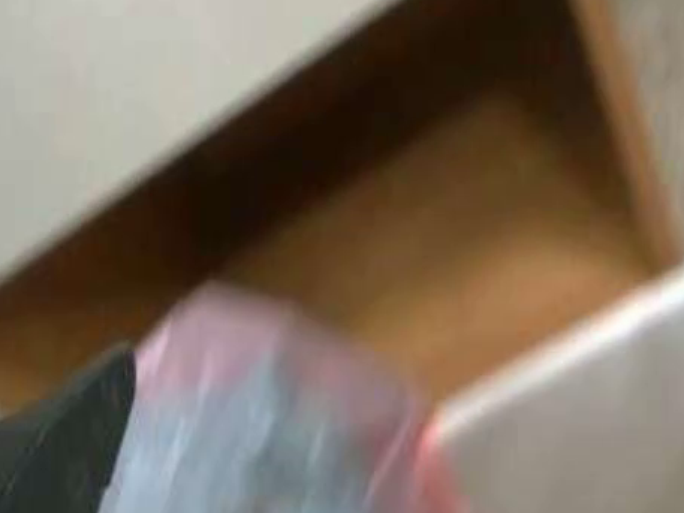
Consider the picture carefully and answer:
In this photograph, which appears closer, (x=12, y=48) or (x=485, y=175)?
(x=12, y=48)

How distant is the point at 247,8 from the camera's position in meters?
0.331

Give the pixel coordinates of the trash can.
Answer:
(672,510)

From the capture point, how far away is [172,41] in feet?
1.102

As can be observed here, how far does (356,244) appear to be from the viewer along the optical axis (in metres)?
0.585

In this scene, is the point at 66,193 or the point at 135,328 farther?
the point at 135,328

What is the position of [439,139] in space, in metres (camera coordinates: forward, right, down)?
(0.591, 0.080, -0.071)

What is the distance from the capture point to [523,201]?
1.697 ft

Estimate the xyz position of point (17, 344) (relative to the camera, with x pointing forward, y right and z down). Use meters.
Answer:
(0.490, -0.214, 0.044)

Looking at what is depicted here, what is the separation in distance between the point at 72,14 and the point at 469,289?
11.46 inches

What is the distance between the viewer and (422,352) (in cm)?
50.1

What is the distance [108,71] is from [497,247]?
280mm

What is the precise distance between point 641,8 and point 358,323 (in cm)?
35.1

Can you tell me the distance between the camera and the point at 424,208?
0.564 metres

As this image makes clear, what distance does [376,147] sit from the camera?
629 mm

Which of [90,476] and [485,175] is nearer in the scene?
[90,476]

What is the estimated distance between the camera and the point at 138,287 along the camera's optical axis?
63.2cm

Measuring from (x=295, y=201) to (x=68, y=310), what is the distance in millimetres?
206
